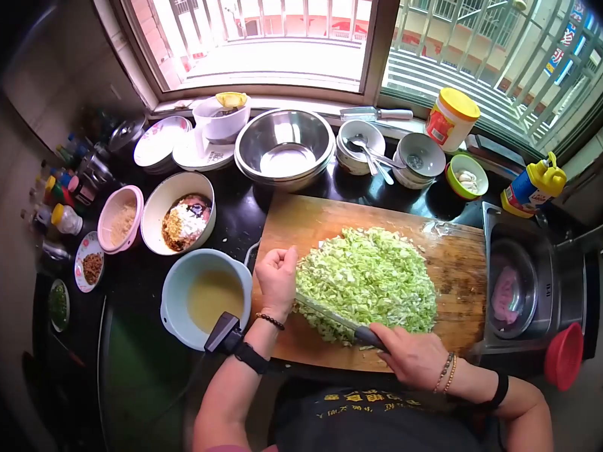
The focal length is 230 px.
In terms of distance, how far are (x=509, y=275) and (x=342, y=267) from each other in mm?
696

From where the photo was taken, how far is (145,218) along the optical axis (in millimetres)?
466

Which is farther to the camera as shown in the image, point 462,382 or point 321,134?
point 321,134

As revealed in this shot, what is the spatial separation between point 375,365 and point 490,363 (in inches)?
12.87

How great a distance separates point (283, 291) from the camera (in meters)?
0.326

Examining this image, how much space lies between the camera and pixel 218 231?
0.521 m

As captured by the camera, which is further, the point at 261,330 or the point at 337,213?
the point at 337,213

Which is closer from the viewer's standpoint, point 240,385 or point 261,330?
point 240,385

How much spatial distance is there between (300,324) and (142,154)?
0.642 meters

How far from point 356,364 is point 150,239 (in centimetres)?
52.6

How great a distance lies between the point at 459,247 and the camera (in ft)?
1.488

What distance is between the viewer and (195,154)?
0.530 m

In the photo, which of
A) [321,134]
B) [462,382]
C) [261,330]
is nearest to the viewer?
[462,382]

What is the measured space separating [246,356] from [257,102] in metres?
0.546

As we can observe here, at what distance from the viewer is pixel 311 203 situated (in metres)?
0.525

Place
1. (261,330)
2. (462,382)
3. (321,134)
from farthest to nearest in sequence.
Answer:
1. (321,134)
2. (261,330)
3. (462,382)

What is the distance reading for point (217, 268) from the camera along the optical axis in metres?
0.464

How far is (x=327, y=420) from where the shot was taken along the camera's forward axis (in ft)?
0.749

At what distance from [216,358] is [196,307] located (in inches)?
8.13

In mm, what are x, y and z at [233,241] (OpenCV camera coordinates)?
(-158, 35, 518)

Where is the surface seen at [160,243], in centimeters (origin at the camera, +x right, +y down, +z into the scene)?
(-34.5, 3.9, 48.6)

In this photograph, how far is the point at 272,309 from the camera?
31.8cm

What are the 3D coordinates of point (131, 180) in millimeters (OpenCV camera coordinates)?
(-646, -179, 690)
